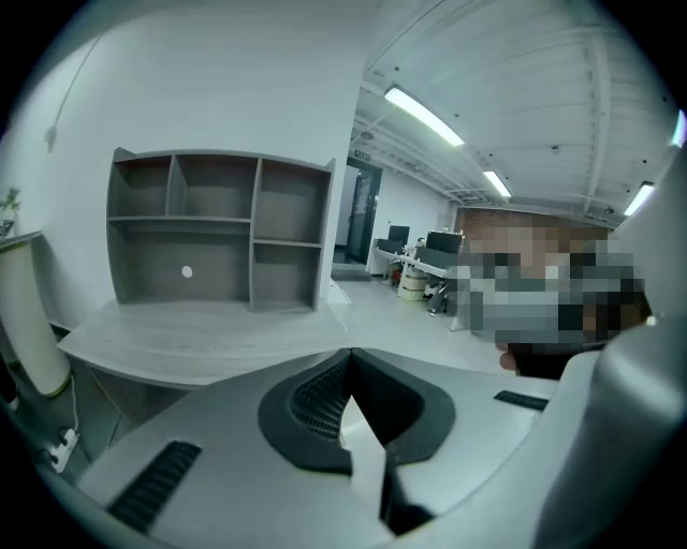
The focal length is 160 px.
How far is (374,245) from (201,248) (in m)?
3.509

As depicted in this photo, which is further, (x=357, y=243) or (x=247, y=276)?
(x=357, y=243)

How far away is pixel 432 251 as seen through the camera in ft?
7.644

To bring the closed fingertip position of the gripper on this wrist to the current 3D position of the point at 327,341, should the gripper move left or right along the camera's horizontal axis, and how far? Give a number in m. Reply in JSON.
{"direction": "left", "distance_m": 0.063}

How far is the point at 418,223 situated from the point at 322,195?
161.72 inches

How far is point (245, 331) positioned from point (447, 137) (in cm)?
253.4

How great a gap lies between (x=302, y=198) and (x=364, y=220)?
10.923ft

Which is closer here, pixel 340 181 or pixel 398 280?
pixel 340 181

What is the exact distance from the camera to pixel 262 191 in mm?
551

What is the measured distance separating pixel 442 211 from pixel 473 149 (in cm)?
247.4

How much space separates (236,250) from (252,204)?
0.227 metres

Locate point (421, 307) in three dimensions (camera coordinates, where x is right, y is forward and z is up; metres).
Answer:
(1.331, 2.661, -0.616)

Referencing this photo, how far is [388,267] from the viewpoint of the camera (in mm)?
3831

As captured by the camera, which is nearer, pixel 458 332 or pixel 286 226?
pixel 286 226

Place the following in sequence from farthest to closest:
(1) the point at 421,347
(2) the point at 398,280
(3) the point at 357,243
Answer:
(3) the point at 357,243
(2) the point at 398,280
(1) the point at 421,347

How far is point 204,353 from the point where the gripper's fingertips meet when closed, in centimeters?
46.4

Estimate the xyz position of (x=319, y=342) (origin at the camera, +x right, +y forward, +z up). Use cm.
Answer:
(-8.1, 48.0, -22.1)

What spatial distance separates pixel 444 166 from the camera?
263.1 centimetres

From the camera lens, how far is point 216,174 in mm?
458

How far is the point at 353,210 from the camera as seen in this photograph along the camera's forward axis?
4124 mm

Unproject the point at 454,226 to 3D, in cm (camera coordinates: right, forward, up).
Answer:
(353.1, 457.8, 147.2)

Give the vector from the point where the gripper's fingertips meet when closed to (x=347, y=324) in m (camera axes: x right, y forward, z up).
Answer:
(0.016, 1.761, -0.567)

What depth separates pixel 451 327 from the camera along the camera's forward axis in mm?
1989

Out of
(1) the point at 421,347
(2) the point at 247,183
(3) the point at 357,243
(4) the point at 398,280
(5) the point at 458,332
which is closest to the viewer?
(2) the point at 247,183

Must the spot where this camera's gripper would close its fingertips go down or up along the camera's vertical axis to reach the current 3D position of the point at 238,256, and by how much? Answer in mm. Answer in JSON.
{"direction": "up", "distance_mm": 116}

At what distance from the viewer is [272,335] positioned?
0.469m

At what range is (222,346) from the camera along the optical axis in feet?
1.202
